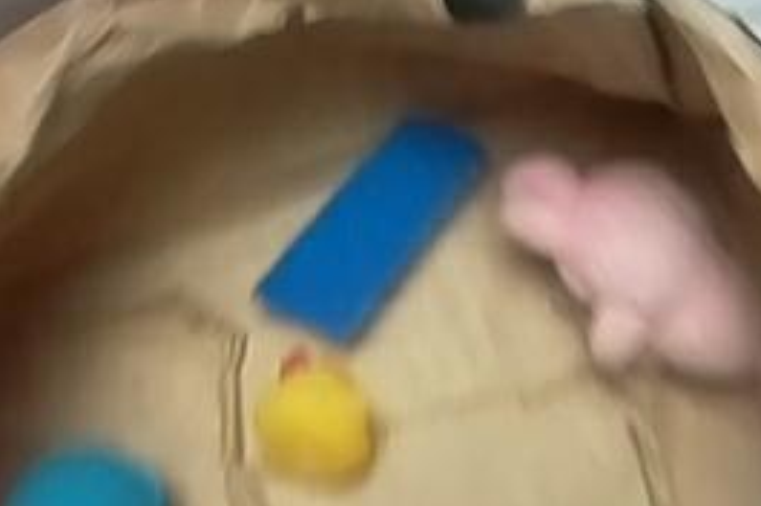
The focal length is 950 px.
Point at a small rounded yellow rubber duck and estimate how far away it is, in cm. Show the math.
Location: (317, 424)
Edge pixels: (302, 478), (332, 361)
Span in pixels = sqrt((332 - 302)^2 + (478 - 361)^2) = 121 px
True span ≈ 3.2 cm
Depth = focal length * true span / span in pixels = 950 * 3.2 / 121 = 25.1 cm
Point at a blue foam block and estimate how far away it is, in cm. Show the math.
Location: (374, 228)
Edge pixels: (300, 321), (454, 128)
Span in pixels = sqrt((454 - 300)^2 + (321 - 128)^2) = 247 px
True span ≈ 7.0 cm
Depth = focal length * true span / span in pixels = 950 * 7.0 / 247 = 26.9 cm
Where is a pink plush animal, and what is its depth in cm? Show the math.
Location: (630, 237)
Edge pixels: (599, 361), (721, 248)
Span in pixels = sqrt((721 - 599)^2 + (361 - 248)^2) = 166 px
True span ≈ 4.2 cm
Depth = focal length * true span / span in pixels = 950 * 4.2 / 166 = 24.0 cm
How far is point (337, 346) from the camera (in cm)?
27.8
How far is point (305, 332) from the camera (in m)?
0.278
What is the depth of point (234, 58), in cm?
24.2
